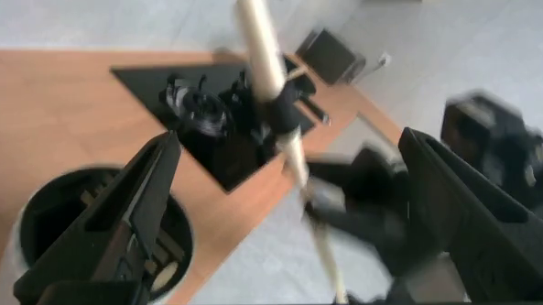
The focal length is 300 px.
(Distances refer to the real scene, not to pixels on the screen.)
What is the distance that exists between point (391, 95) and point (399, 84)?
8.3 centimetres

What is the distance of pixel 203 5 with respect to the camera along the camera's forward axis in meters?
0.903

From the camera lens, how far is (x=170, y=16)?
2.748 feet

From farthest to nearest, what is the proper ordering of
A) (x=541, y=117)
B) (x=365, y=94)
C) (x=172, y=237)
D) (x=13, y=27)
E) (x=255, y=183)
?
(x=365, y=94) → (x=541, y=117) → (x=255, y=183) → (x=13, y=27) → (x=172, y=237)

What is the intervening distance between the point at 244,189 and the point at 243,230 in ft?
0.399

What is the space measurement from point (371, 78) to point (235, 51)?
3.529 ft

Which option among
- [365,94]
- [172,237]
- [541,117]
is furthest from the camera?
[365,94]

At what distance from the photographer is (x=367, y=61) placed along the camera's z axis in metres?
1.937

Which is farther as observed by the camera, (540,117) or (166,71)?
(540,117)

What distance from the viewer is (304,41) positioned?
1679mm

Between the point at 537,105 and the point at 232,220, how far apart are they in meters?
1.862

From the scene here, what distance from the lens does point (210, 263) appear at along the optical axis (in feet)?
1.663

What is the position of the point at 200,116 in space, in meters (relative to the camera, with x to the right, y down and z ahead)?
(-0.186, -0.093, 0.769)

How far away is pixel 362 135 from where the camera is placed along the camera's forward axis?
4.941ft

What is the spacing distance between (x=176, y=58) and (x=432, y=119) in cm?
161.5

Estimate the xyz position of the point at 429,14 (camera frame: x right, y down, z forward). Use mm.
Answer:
(934, -817, 1726)

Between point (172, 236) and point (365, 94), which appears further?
point (365, 94)

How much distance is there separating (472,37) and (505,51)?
187 mm

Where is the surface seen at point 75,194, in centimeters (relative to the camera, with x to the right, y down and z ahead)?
(-15.8, 3.4, 23.4)

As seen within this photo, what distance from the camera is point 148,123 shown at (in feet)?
2.119

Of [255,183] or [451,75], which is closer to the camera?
[255,183]

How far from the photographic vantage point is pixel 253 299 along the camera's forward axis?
4.656ft

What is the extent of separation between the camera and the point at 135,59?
2.565 feet
